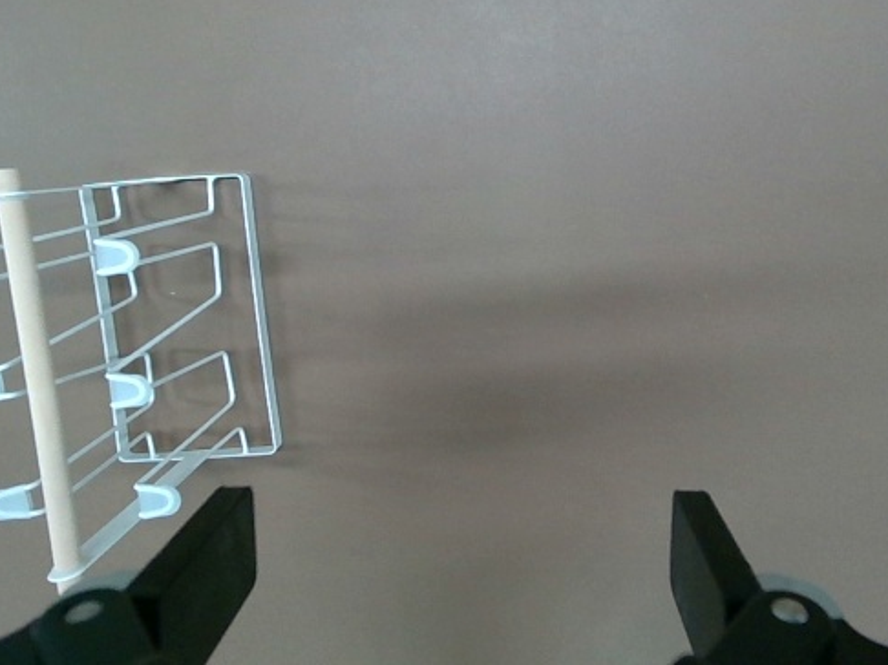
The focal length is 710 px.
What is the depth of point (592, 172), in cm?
53.6
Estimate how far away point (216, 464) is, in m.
0.583
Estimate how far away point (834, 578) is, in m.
0.574
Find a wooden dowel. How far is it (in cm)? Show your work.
Location: (26, 371)
Opposite edges: (5, 170), (68, 571)
Apparent span = √((68 - 5)² + (571 - 170)²) = 406 px
Real span ≈ 23.2 cm
Distance = focal length · real span / apparent span = 710 · 23.2 / 406 = 40.6 cm
